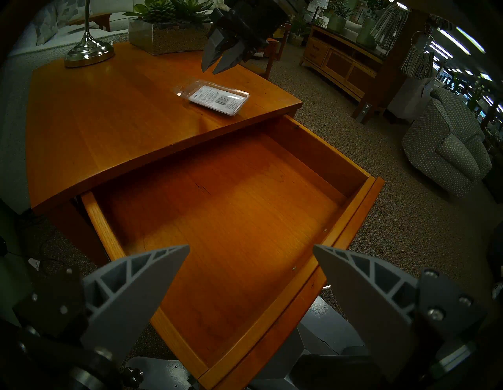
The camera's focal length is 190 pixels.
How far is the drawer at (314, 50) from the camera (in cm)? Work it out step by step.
True size ~ 31.0 cm
Edge pixels: (310, 61), (319, 41)
Size in the image = sqrt((319 - 310)**2 + (61 - 41)**2) = 22 px
Distance from the camera = focal length * true size / size in the image = 190 * 31.0 / 22 = 267.7 cm
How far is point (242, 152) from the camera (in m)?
0.45
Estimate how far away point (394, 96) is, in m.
2.09
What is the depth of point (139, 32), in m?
0.46
